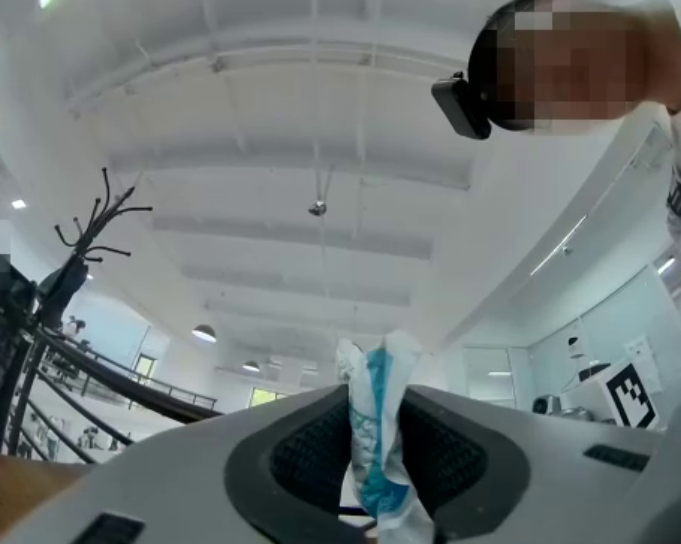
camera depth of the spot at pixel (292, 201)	389 cm
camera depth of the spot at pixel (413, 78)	202 cm
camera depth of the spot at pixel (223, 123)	285 cm
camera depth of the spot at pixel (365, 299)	578 cm
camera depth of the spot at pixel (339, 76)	223 cm
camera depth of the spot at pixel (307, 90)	241 cm
